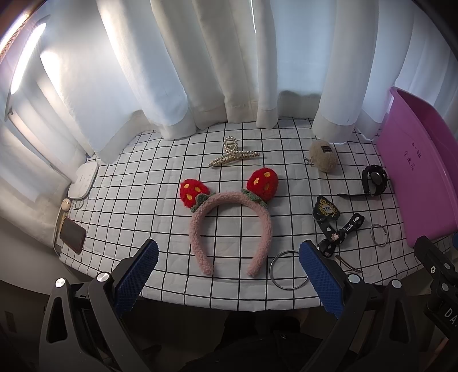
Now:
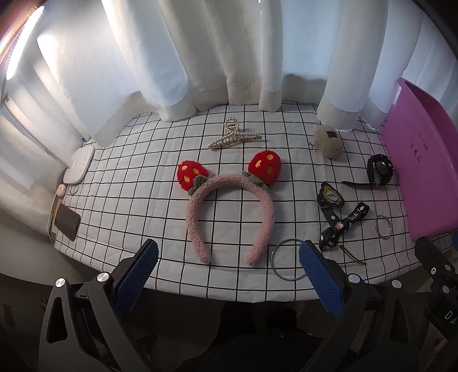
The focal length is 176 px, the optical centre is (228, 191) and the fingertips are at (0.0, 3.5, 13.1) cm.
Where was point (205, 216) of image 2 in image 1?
[207, 232]
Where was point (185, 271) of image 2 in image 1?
[189, 283]
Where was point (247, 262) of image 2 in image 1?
[248, 274]
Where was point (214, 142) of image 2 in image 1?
[214, 160]
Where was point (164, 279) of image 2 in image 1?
[169, 290]
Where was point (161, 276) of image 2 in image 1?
[166, 288]
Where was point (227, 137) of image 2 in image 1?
[226, 155]
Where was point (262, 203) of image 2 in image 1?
[260, 218]
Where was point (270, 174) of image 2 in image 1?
[267, 190]
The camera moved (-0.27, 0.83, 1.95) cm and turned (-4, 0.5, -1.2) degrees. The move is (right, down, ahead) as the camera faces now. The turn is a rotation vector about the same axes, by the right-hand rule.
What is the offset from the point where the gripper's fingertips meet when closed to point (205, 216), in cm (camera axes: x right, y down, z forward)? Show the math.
Match in image 1: (207, 232)
Lens distortion: small
Corrected for the turn = (207, 232) rotated by (4, -0.5, 1.2) degrees = (205, 219)
Parallax in y = 219 - 216 = 3 px, too small to triangulate
Estimated depth ~ 31.1 cm
Right of the camera ~ -4.0 cm
Down from the camera ~ 4.6 cm
From the fingertips = (right, down, depth) - fingertips = (-4.0, 4.6, 31.1) - (0.0, 3.5, 13.1) = (-4.0, 1.1, 18.0) cm
Would the fingertips close on that exact spot? no
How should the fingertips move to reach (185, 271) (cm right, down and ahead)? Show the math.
Match in image 1: (189, 283)
Lens distortion: too large to triangulate
Estimated depth ~ 27.2 cm
Right of the camera ~ -7.2 cm
Down from the camera ~ 13.6 cm
From the fingertips = (right, down, depth) - fingertips = (-7.2, 13.6, 27.2) - (0.0, 3.5, 13.1) = (-7.2, 10.1, 14.1) cm
Would the fingertips close on that exact spot? no
